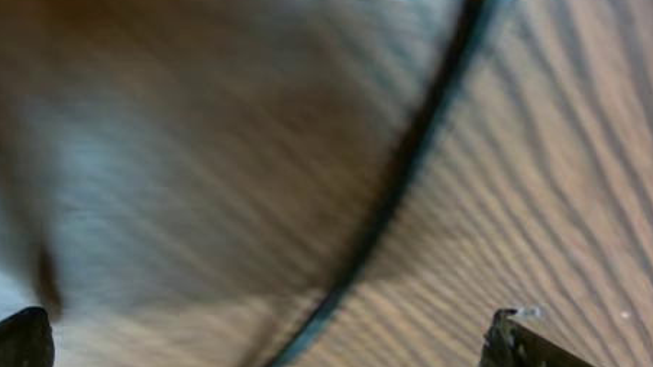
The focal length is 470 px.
how far away is pixel x=215, y=309 from the camera in this shot
Answer in inches. A rough figure will do.
4
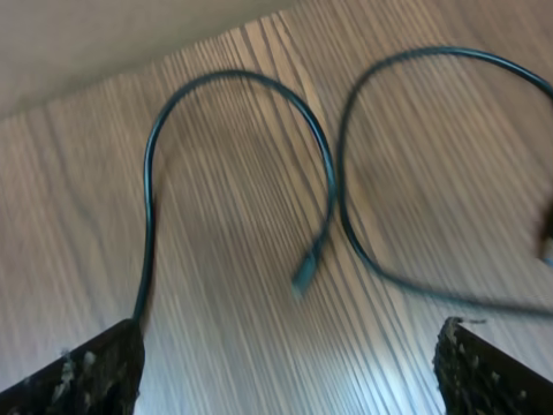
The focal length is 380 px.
how far away is pixel x=375, y=62 from the camera in this shot
Answer in inches. A rough figure will do.
10
